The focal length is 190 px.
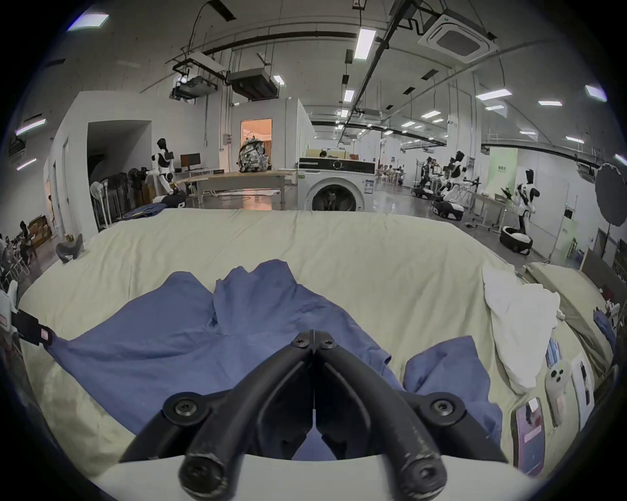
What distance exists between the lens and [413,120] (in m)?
5.706

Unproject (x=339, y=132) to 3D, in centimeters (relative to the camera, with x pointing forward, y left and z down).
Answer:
(676.0, -107.7, -495.2)

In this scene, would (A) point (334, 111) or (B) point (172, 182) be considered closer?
(B) point (172, 182)

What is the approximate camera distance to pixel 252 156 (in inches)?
49.18

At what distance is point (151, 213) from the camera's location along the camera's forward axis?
0.781 meters

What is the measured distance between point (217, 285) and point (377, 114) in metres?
8.611

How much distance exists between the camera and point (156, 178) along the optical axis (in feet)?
11.413

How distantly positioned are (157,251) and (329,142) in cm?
806.8

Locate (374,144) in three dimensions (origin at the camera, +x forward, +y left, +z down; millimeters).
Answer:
(6389, -2413, -4215)

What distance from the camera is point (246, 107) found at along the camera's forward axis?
4925 millimetres

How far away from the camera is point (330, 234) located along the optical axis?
61.6cm

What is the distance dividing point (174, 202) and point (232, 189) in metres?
2.758

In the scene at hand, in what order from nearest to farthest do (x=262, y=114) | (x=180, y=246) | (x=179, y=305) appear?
(x=179, y=305) < (x=180, y=246) < (x=262, y=114)

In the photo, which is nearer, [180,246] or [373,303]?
[373,303]

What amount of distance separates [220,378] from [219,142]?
664.2 centimetres

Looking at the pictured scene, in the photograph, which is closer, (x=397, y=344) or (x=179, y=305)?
(x=397, y=344)

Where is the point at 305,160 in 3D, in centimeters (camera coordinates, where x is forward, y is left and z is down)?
(129.3, 6.2, -67.5)

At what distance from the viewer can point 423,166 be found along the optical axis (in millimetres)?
5526

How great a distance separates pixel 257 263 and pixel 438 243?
62.6 cm

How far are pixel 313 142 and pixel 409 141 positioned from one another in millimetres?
4012

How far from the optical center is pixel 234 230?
636 millimetres

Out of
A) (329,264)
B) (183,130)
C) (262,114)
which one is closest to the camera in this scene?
(329,264)

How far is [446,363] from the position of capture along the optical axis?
0.189 m
